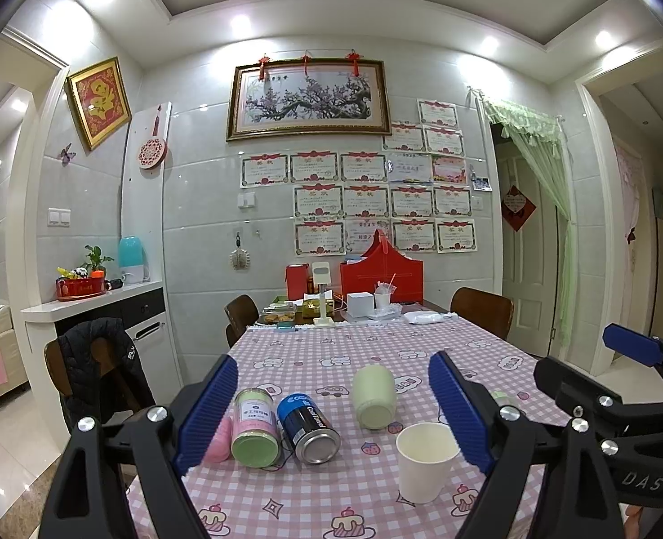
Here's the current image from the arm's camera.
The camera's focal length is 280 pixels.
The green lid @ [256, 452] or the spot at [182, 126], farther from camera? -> The more distant is the spot at [182, 126].
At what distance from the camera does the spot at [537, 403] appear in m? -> Depth: 0.37 m.
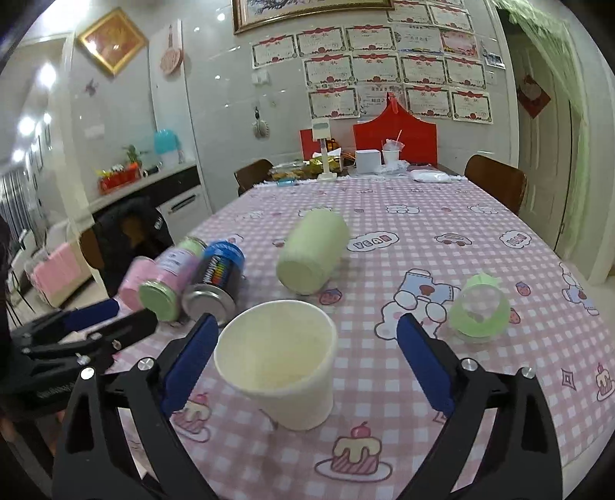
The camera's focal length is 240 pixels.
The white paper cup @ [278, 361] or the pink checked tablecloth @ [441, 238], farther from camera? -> The more distant is the pink checked tablecloth.
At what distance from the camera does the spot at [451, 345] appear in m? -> Depth: 0.19 m.
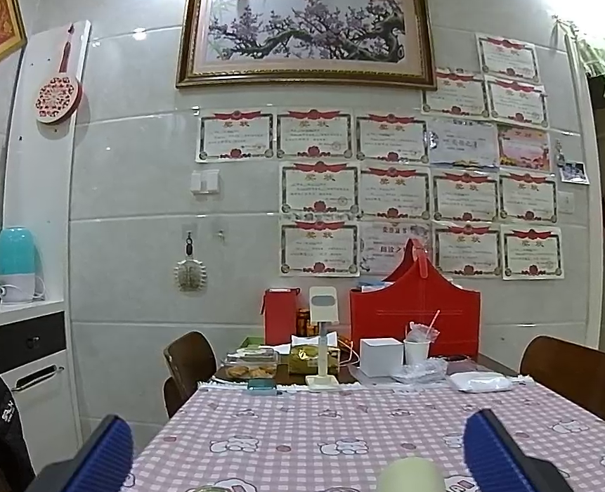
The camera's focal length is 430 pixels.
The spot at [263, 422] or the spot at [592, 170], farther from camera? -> The more distant is the spot at [592, 170].
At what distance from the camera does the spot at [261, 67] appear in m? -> Depth: 1.54 m.
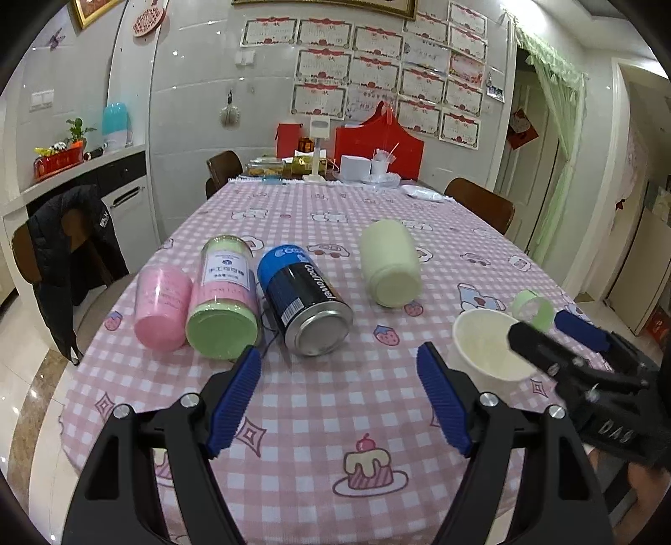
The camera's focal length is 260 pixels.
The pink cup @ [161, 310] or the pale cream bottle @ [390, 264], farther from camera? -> The more distant is the pale cream bottle.
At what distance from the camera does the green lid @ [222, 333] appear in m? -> Depth: 0.20 m.
